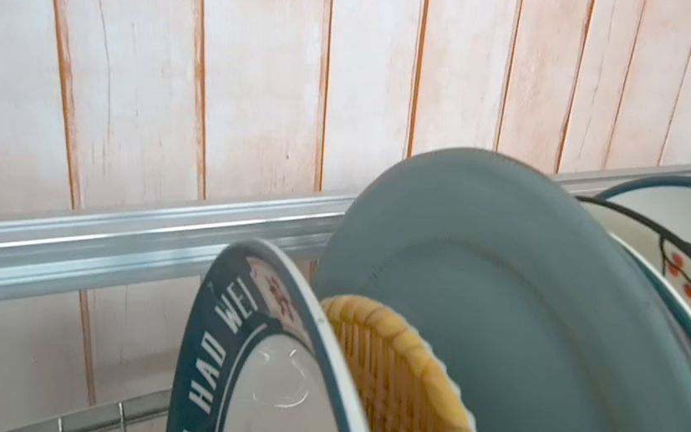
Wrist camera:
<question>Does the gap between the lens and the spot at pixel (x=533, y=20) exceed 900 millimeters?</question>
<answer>No.</answer>
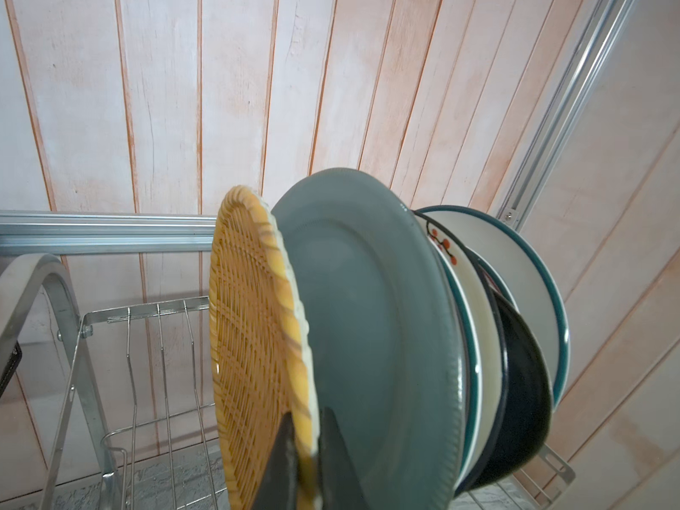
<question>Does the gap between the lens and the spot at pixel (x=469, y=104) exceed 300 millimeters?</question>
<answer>Yes.</answer>
